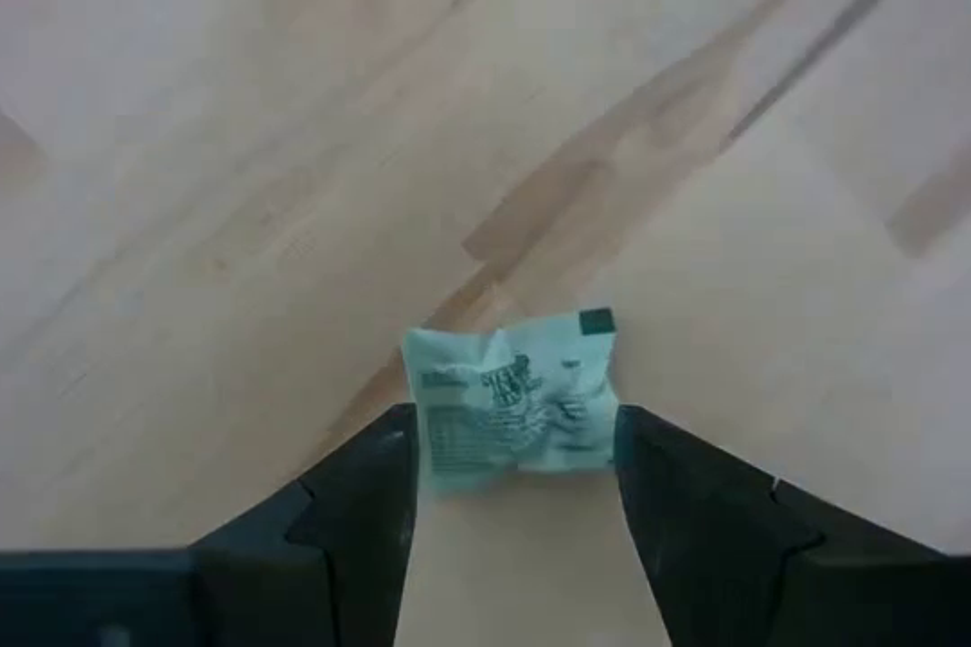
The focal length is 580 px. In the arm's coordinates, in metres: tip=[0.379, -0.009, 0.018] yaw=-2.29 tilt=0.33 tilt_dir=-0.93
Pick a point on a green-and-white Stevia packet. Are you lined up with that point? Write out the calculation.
Green-and-white Stevia packet: at (515, 396)
Where the gripper would land: (508, 417)
Gap right in the picture ≈ 0.001 m
Gap up in the picture ≈ 0.005 m
Picture right, in the arm's axes = (cos(yaw), sin(yaw)) = (cos(-2.29), sin(-2.29)) = (-0.659, -0.752)
Picture up, in the arm's axes = (-sin(yaw), cos(yaw)) = (0.752, -0.659)
Move = gap right × picture right + gap up × picture up = 0.001 × (-0.659, -0.752) + 0.005 × (0.752, -0.659) = (0.003, -0.004) m
Goal = tip + move = (0.379, -0.009) + (0.003, -0.004) = (0.382, -0.013) m
Distance to move = √(0.003² + (-0.004)²) = 0.005 m
Lined up (within 0.02 m)? 0.005 < 0.02, so yes
